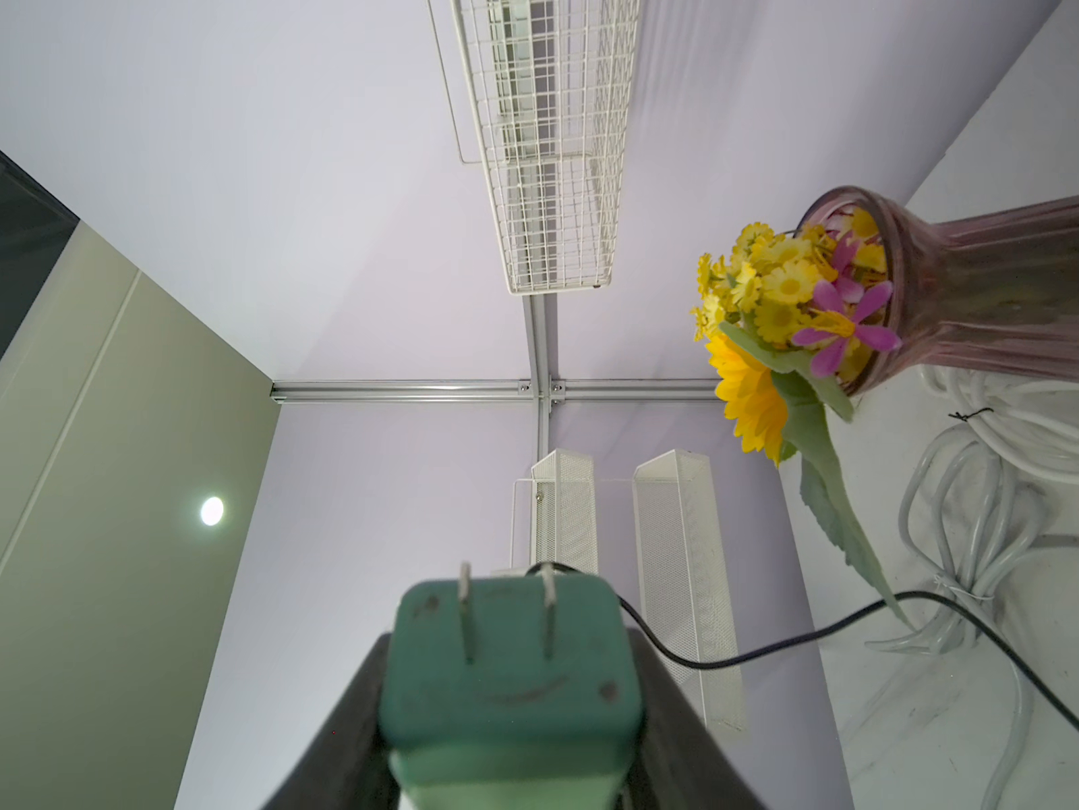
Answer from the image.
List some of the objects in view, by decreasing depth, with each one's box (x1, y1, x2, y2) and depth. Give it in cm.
1. white wire basket: [633, 450, 747, 742], 72.5 cm
2. yellow flower: [734, 223, 774, 263], 27.0 cm
3. yellow flower: [707, 333, 788, 464], 22.7 cm
4. yellow flower: [731, 261, 762, 311], 21.4 cm
5. yellow flower: [755, 300, 807, 345], 20.4 cm
6. yellow flower: [762, 259, 821, 304], 20.1 cm
7. yellow flower: [850, 208, 878, 241], 20.0 cm
8. yellow flower: [853, 244, 887, 273], 19.1 cm
9. purple flower: [832, 231, 864, 304], 18.7 cm
10. purple flower: [791, 279, 902, 378], 17.9 cm

